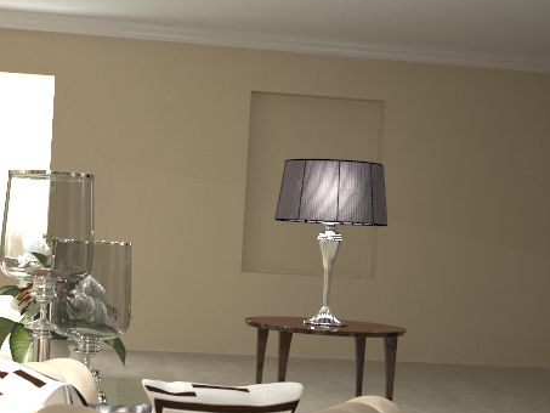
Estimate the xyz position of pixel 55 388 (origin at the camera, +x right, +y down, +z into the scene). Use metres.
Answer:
(-0.37, 0.31, 1.80)

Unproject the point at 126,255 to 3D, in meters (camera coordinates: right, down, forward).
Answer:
(-0.42, 0.14, 3.03)

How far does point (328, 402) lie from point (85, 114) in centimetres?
303

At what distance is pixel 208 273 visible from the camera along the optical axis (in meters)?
7.87

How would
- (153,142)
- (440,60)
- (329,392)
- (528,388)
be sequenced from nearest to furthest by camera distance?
(329,392)
(528,388)
(153,142)
(440,60)

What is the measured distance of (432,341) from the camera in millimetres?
8260

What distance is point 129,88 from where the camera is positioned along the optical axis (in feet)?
25.4

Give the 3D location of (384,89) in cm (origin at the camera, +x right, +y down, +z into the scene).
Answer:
(81, -87, 821)

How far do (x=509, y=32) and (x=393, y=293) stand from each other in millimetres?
2055

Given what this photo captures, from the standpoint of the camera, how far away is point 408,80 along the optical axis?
8255 millimetres

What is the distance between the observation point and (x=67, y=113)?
7643mm

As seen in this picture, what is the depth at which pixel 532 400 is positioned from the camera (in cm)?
649

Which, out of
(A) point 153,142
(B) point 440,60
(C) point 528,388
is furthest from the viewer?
(B) point 440,60

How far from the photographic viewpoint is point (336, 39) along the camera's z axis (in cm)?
810

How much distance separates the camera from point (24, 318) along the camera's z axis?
368 cm

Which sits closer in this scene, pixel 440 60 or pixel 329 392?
pixel 329 392

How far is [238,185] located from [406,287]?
1.49 metres

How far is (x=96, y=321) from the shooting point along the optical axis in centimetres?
296

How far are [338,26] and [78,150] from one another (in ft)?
6.66

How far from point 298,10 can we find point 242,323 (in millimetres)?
2312

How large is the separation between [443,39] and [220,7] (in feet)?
5.78

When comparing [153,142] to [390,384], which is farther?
[153,142]

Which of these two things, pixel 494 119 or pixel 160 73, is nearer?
pixel 160 73
